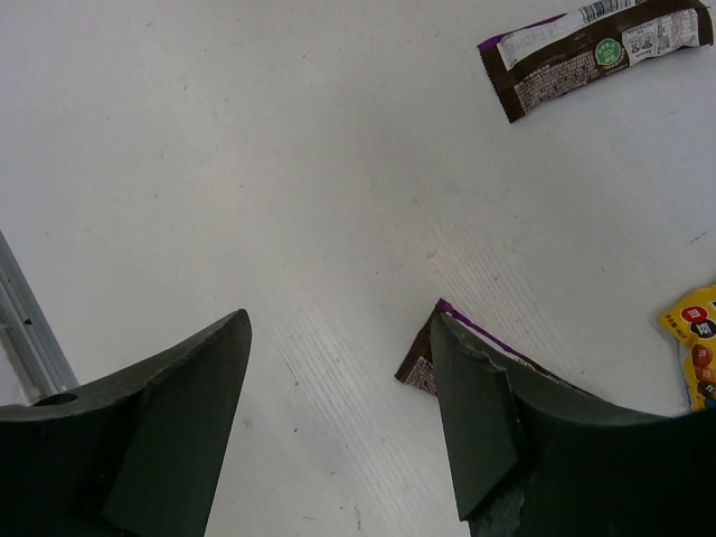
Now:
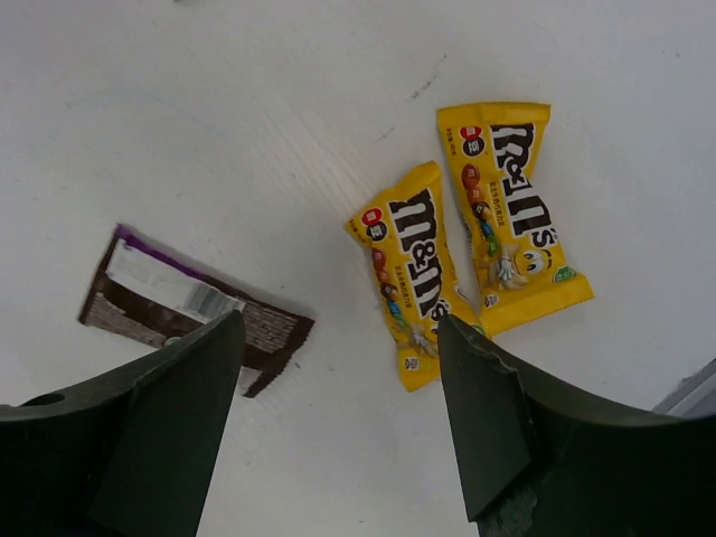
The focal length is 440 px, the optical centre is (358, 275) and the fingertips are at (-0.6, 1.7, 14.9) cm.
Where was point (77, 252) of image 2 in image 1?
[404, 319]
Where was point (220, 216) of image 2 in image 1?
[531, 300]
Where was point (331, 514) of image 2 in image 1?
out of view
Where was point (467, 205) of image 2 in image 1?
out of view
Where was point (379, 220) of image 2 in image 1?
[706, 319]
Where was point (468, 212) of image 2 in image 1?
out of view
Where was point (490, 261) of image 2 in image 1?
out of view
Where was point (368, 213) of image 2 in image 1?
[689, 310]
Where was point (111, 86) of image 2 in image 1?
[450, 187]
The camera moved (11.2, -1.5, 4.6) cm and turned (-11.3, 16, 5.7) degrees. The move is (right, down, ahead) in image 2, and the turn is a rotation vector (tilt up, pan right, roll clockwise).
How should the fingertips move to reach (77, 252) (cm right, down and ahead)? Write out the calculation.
Match in image 1: (404, 319)
Lens distortion: small
With the camera's turn undone = (404, 319) rotated by (11.3, -16, -5.7) degrees = (280, 233)
Shift in x = 280 - 77 = 203 px
Pixels from centre = 280 - 358 = -78 px
Depth = (focal length × move right - pixels from centre × move ahead) / shift = (440 × 11.2 - (-78) × 4.6) / 203 = (4928 - (-358.8)) / 203 = 5286.8 / 203 = 26.0 cm
Right of the camera ≈ -16.8 cm
Down from the camera ≈ -1.4 cm
From the fingertips = (right, down, depth) - fingertips = (-16.8, -1.4, 26.0) - (-0.6, 1.7, 14.9) = (-16.2, -3.1, 11.1) cm
Is that point where the fingertips would close? no
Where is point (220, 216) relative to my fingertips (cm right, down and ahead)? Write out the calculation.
Match in image 1: (531, 300)
Lens distortion: small
With the camera's turn undone = (531, 300) rotated by (11.3, -16, -5.7) degrees = (398, 203)
Shift in x = 398 - 220 = 178 px
Pixels from centre = 398 - 358 = 40 px
Depth = (focal length × move right - pixels from centre × move ahead) / shift = (440 × 11.2 - 40 × 4.6) / 178 = (4928 - 184) / 178 = 4744 / 178 = 26.7 cm
Right of the camera = (x - centre x) × depth / focal length = (220 - 358) × 26.7 / 440 = -8.4 cm
Down from the camera = (y - centre y) × depth / focal length = (216 - 275) × 26.7 / 440 = -3.6 cm
From the fingertips = (right, down, depth) - fingertips = (-8.4, -3.6, 26.7) - (-0.6, 1.7, 14.9) = (-7.8, -5.3, 11.8) cm
Is that point where the fingertips would close? no
